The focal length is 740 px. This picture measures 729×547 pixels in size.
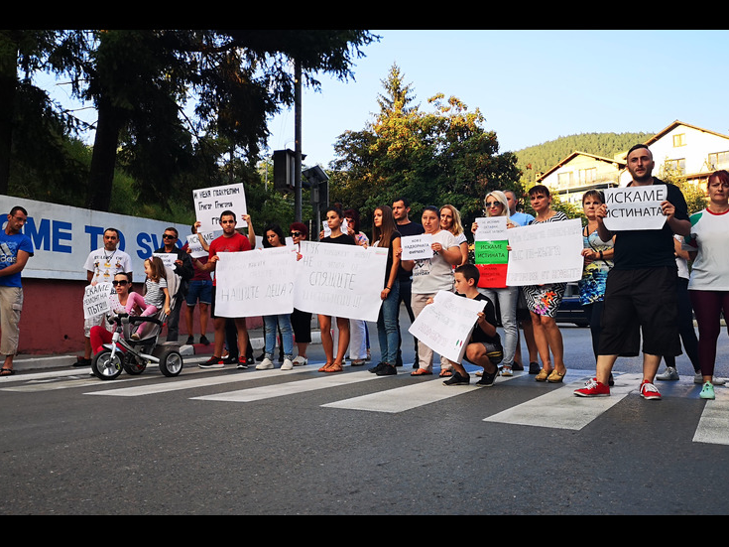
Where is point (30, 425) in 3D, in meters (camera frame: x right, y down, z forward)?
(-2.37, 1.07, 5.14)

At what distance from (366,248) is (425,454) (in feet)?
17.8

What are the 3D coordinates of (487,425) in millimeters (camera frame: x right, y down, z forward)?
(850, 1051, 5163)

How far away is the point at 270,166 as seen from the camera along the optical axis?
234 feet

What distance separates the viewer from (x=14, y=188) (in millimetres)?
23173

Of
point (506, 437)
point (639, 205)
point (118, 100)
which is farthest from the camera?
point (118, 100)

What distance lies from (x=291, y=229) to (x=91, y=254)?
9.10 feet

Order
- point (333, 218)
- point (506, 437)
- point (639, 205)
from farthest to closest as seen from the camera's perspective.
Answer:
point (333, 218)
point (639, 205)
point (506, 437)

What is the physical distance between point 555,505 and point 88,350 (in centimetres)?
892

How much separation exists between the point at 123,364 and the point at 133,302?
2.67 feet

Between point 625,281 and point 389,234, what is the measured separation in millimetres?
3488

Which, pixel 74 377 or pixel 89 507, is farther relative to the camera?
pixel 74 377

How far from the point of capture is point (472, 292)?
305 inches

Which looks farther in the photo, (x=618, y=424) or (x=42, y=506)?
(x=618, y=424)

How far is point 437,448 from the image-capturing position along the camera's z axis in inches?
174

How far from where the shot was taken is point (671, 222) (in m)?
6.43

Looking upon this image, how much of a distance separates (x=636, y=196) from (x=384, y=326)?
3705mm

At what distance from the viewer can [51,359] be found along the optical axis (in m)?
10.8

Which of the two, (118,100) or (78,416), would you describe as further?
(118,100)

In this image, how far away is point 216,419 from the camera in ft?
17.5

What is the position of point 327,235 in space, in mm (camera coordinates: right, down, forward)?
(-520, -533, 10440)

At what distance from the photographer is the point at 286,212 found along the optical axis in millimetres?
41471

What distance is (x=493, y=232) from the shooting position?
8.62 meters
